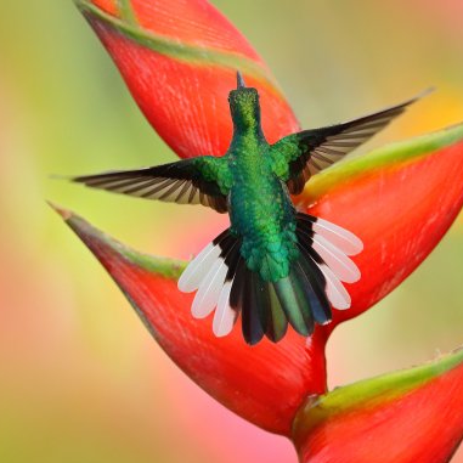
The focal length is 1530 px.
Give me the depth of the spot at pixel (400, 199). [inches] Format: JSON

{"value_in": 19.8}

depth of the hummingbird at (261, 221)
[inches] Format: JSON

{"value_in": 21.3}

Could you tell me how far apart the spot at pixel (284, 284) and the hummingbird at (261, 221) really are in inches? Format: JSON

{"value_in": 1.1}

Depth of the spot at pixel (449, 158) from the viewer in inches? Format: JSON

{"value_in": 19.8}

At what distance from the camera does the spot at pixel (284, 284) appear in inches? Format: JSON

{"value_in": 20.6}

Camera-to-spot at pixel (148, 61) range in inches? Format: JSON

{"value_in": 19.8}

